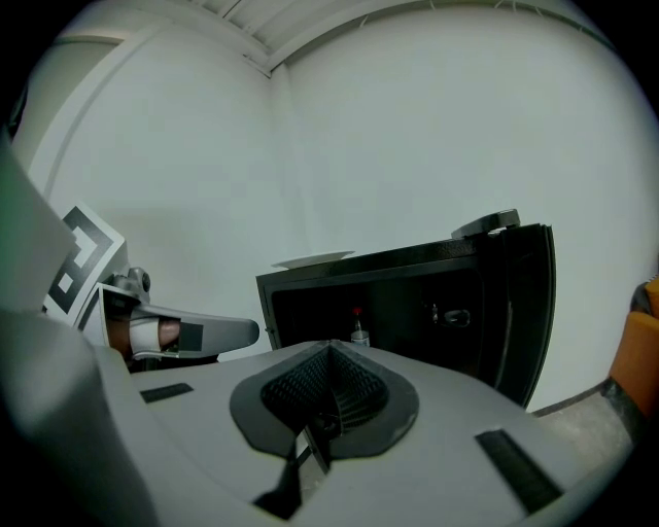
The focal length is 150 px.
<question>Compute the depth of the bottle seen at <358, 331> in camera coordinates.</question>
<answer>Depth: 0.472 meters.</answer>
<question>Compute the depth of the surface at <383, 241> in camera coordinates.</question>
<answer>Depth: 0.541 meters.</answer>
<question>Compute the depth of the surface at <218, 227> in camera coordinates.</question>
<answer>Depth: 0.495 meters.</answer>
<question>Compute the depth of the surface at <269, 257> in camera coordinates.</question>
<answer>Depth: 0.654 meters.</answer>
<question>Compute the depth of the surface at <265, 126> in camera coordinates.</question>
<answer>Depth: 0.710 meters.</answer>
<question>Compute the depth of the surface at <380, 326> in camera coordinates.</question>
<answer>Depth: 0.472 meters.</answer>
